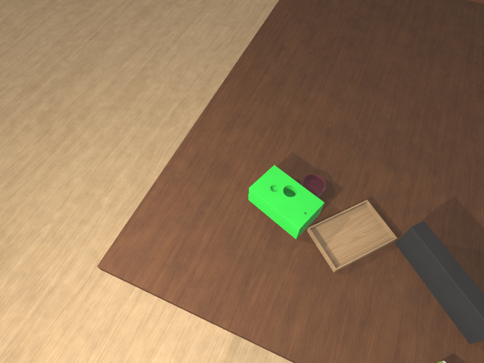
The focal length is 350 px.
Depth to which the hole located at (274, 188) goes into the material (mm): 7mm
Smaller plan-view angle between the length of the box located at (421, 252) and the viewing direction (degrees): 25 deg
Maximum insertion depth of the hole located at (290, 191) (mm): 38mm
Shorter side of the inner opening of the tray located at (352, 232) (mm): 114mm
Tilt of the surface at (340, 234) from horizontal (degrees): 0 deg
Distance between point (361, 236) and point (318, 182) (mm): 183mm
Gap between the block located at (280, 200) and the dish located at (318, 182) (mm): 15mm
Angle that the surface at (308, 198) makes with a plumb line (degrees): 90 deg
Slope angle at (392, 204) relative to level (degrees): 0 deg
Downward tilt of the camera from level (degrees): 58 deg
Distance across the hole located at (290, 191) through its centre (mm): 35mm
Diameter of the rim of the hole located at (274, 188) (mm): 21mm
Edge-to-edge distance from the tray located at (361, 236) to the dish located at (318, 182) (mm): 67mm
